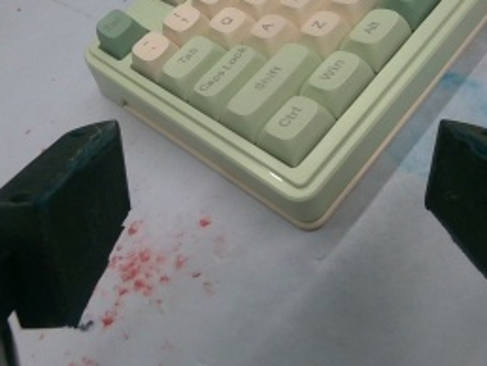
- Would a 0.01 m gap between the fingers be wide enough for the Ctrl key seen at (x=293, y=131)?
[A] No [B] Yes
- [A] No
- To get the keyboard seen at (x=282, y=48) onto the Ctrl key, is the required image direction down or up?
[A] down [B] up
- [A] down
